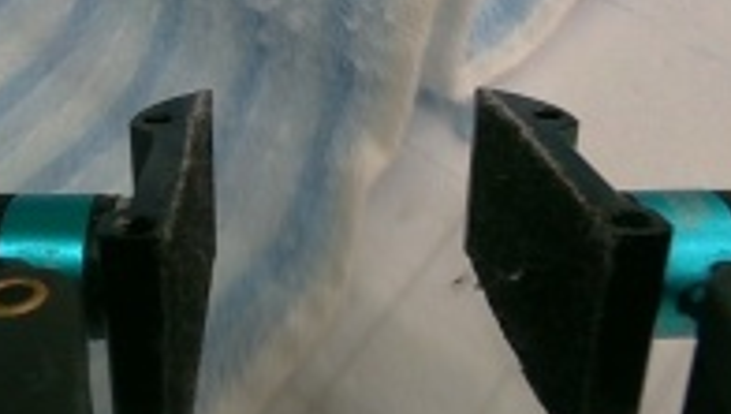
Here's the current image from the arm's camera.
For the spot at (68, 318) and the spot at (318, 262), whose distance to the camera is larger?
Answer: the spot at (318, 262)
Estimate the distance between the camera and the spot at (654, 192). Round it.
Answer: 8 cm
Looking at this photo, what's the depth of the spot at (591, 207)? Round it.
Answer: 8 cm
